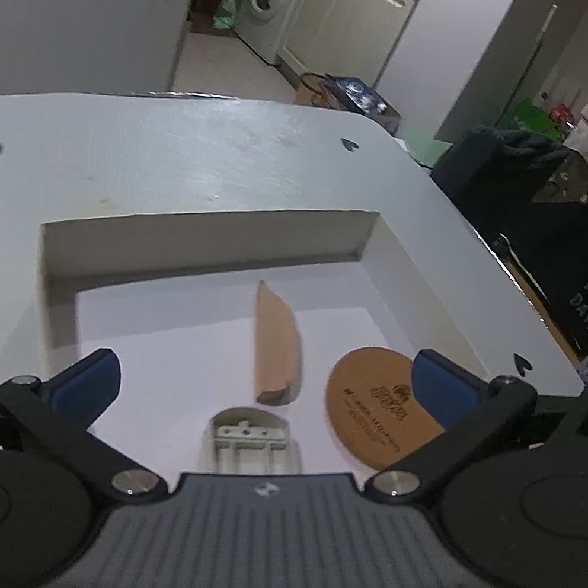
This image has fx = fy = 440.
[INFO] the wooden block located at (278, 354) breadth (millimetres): 30
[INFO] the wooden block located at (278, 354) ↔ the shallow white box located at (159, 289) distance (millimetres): 94
